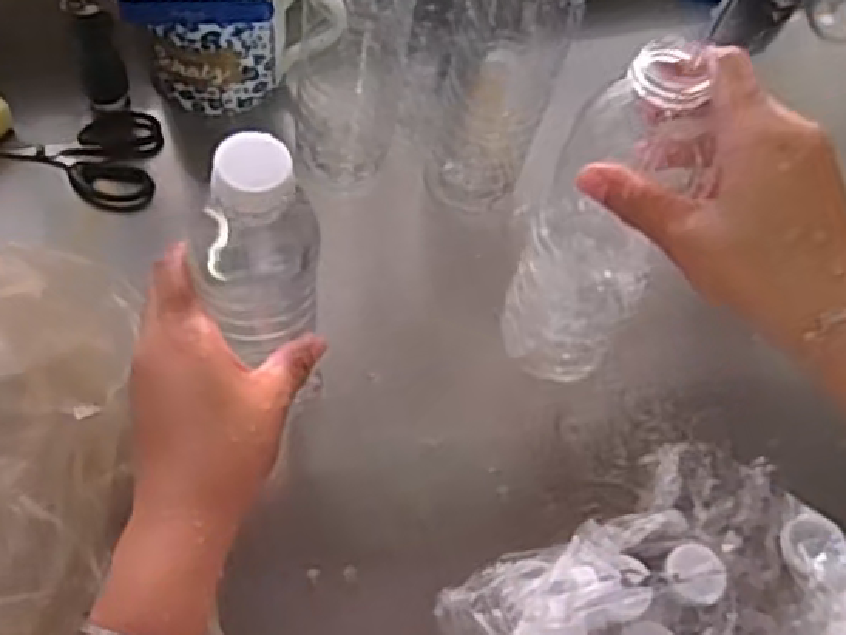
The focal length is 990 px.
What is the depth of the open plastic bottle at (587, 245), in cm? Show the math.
Opposite edges: (702, 43), (523, 369)
True size ~ 18.3 cm
Size in the image = sqrt((702 - 523)**2 + (369 - 43)**2) = 372 px
Depth = focal length * true size / size in the image = 990 * 18.3 / 372 = 48.7 cm
